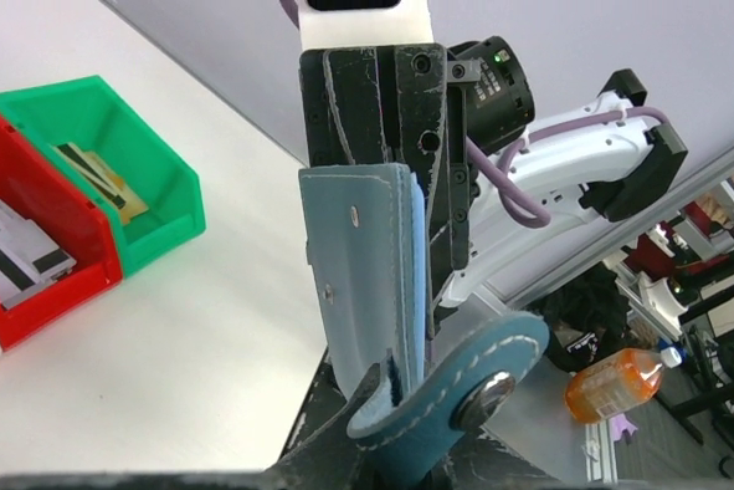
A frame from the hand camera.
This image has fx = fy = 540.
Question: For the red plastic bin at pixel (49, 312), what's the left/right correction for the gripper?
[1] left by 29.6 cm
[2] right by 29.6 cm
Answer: 1

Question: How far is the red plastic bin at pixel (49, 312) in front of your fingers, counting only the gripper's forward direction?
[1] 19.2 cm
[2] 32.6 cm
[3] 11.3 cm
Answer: 1

